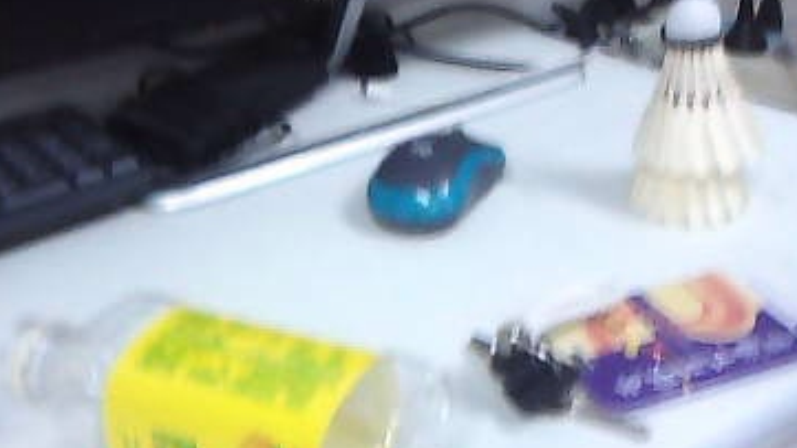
[request] Check this for me: is the white feather shuttlecock at (696, 140) narrower than 3 cm?
[reply] no
[request] Move the white feather shuttlecock at (696, 140), not the camera: which way, horizontally, gets it centred in the image?
[reply] left
